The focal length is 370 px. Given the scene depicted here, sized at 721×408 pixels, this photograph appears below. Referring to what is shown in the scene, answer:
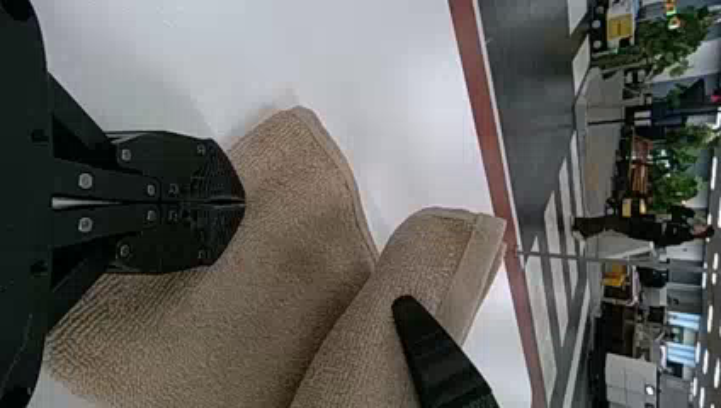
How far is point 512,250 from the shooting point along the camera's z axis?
3.016 meters
